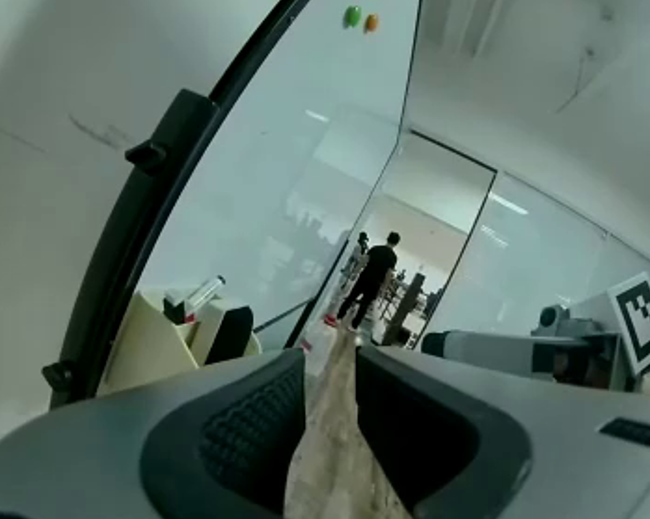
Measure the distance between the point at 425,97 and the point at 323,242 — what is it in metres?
2.212

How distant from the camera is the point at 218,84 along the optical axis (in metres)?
0.190

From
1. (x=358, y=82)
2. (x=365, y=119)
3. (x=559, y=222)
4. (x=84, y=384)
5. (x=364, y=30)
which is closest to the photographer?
(x=84, y=384)

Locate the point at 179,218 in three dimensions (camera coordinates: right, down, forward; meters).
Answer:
(-0.128, -0.034, 0.230)

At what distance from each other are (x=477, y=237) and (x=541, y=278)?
26.11 inches

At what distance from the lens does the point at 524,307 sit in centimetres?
208.7

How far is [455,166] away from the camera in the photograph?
2354 mm

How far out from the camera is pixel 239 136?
0.243 meters

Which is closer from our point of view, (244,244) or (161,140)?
(161,140)

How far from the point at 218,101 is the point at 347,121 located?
35.4 centimetres

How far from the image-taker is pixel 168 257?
0.801 ft

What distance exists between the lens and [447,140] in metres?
2.177

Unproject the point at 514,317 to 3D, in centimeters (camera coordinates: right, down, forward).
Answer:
(156.9, 52.3, 210.3)

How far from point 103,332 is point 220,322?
99 mm

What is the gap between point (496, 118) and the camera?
6.955 feet

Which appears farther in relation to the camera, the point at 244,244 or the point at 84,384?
the point at 244,244

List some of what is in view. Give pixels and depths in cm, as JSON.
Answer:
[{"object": "box", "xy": [162, 337], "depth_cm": 21.4}]

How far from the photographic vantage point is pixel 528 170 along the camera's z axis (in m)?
2.068
